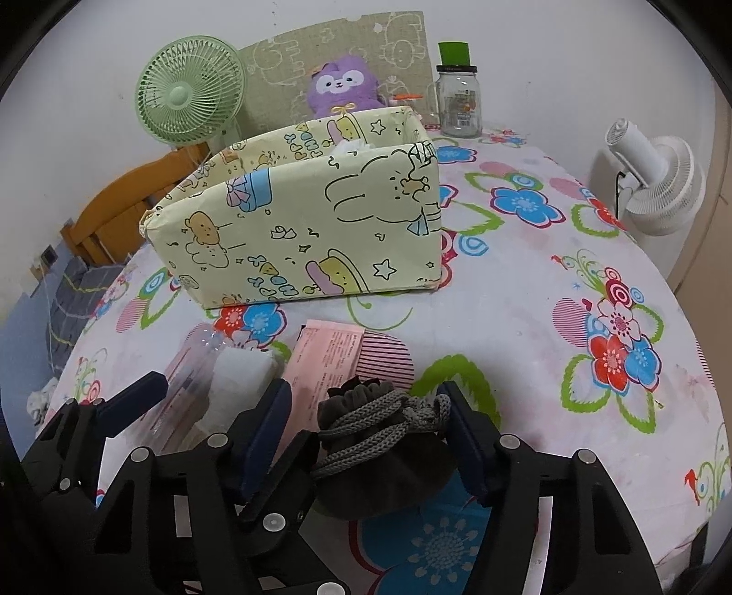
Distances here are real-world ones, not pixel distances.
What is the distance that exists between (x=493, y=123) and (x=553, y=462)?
67.2cm

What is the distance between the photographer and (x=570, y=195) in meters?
0.243

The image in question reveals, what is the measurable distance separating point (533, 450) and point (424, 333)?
105 mm

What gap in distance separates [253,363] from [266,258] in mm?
63

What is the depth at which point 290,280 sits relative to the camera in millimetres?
178

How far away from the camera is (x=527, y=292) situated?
0.168 metres

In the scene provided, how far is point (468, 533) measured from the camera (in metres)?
0.089

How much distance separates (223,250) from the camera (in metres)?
0.158

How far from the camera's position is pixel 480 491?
6.1 cm

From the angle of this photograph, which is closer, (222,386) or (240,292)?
(222,386)

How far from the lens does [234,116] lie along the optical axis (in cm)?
36.2

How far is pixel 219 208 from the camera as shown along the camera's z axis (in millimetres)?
134

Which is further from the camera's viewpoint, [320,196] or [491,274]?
[491,274]

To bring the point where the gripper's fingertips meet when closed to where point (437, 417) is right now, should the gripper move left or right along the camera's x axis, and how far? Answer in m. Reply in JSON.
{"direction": "right", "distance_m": 0.025}

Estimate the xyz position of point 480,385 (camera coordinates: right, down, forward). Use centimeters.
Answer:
(6.1, 3.8, 13.6)

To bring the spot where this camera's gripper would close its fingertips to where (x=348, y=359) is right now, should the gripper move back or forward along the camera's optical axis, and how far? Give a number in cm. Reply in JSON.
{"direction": "forward", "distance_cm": 2.4}

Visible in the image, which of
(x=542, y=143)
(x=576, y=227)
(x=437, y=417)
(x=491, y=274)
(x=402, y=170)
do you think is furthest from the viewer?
(x=542, y=143)

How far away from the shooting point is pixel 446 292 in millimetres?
182

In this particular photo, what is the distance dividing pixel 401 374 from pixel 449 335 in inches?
1.45

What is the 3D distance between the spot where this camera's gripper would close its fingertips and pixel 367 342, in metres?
0.042

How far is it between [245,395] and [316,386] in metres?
0.041

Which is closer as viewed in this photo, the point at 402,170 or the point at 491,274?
the point at 402,170

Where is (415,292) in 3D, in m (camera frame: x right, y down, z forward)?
(0.035, -0.014, 0.186)

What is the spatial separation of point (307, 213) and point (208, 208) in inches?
2.30

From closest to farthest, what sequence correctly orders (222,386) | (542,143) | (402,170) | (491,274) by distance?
(402,170)
(222,386)
(491,274)
(542,143)

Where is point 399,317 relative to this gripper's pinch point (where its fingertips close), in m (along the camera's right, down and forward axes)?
(0.021, -0.034, 0.046)

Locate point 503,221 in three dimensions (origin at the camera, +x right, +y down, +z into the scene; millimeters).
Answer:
(127, -84, 223)
